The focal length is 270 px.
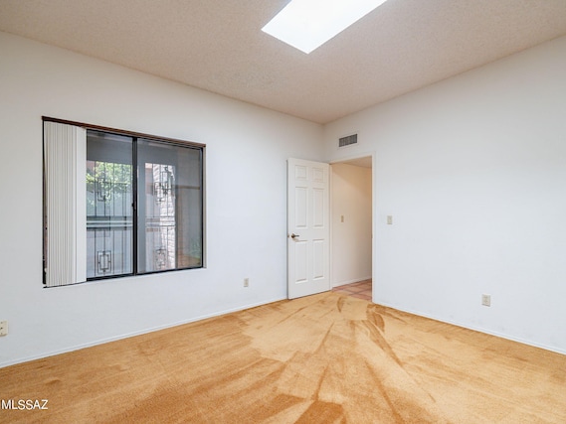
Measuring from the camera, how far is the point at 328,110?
13.3 feet

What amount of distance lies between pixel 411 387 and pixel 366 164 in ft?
11.9

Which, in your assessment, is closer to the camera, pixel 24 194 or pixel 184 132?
pixel 24 194

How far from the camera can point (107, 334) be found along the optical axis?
8.67ft

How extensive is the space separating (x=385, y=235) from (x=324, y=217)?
103 centimetres

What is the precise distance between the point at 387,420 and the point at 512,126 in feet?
9.42

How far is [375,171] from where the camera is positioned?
154 inches

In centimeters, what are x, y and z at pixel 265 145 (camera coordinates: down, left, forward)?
(-96, 26, 391)

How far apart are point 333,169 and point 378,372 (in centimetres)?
324

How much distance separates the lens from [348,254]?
4981mm

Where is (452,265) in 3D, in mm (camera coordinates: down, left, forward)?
(611, -1922, 3134)

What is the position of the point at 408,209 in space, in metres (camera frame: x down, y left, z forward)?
(-0.04, -1.62, 3.55)

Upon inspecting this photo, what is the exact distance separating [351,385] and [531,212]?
2327 mm

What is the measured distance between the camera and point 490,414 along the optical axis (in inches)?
66.5

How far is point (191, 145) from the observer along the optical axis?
325 centimetres

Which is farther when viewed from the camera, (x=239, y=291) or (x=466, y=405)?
(x=239, y=291)

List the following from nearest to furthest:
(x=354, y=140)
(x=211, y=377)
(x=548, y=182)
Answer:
(x=211, y=377)
(x=548, y=182)
(x=354, y=140)

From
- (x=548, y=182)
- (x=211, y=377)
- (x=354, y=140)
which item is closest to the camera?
(x=211, y=377)

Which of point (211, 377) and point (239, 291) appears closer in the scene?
point (211, 377)

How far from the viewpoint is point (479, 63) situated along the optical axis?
2838 millimetres

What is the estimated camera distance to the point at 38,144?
2.36m

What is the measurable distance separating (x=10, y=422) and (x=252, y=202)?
9.28 ft

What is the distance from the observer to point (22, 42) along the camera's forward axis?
91.0 inches
